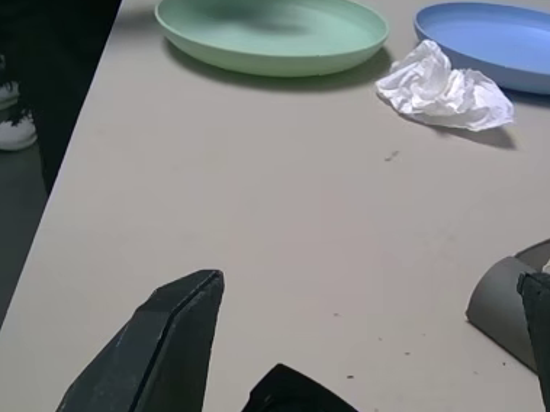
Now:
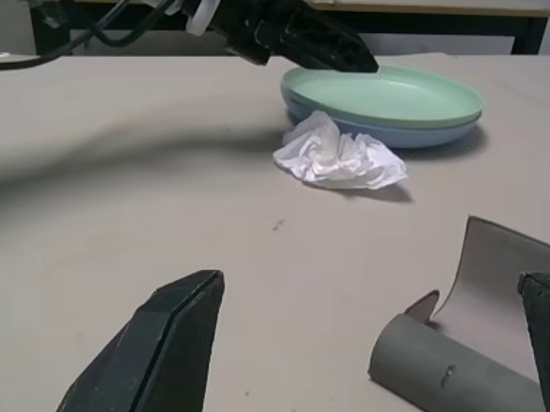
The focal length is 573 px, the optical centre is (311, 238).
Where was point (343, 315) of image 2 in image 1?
[446, 254]
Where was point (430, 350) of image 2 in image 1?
hidden
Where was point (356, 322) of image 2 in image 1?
[459, 264]
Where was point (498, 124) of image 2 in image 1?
out of view
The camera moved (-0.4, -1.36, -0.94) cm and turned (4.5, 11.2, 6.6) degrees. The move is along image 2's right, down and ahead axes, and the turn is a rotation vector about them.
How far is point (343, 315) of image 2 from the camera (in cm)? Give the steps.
Same point in image 1: (446, 254)
Lens distortion: small
With the camera's turn undone = (446, 254) rotated by (-4.5, -11.2, -6.6) degrees = (336, 289)
Disparity in y = 289 - 315 = -26 px
Pixels from centre = 289 - 238 = 51 px
Depth = (focal length × move down - pixels from centre × move ahead) / disparity = (573 × (-1.36) - 51 × (-0.94)) / (-26) = (-779.28 - (-47.94)) / (-26) = -731.34 / (-26) = 28.1 cm
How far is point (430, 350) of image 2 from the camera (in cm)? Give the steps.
Same point in image 1: hidden, so can't triangulate
Estimated depth ≈ 23.5 cm
